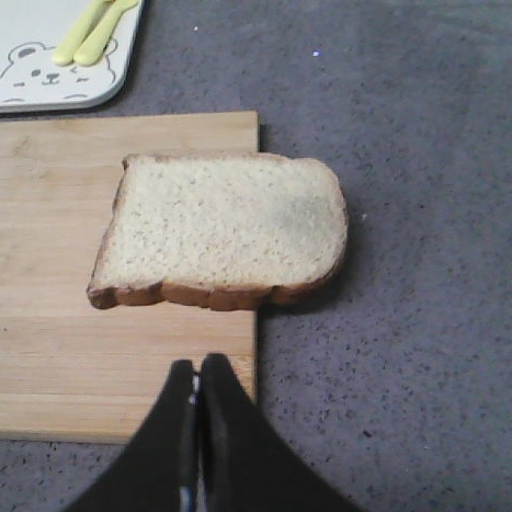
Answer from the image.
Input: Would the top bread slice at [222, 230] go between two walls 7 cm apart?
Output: Nope.
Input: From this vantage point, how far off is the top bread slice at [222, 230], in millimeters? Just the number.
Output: 303
